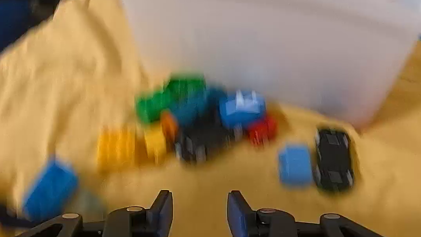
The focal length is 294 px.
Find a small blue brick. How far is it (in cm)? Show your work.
Location: (296, 166)
Edges: (294, 145), (296, 187)
Apparent size = √((296 − 294)² + (187 − 145)²) = 42 px
True size ≈ 3.2 cm
Distance = focal length × true size ÷ apparent size = 294 × 3.2 ÷ 42 = 22.4 cm
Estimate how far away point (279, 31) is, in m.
0.197
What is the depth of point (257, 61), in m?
0.230
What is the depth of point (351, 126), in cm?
23.9
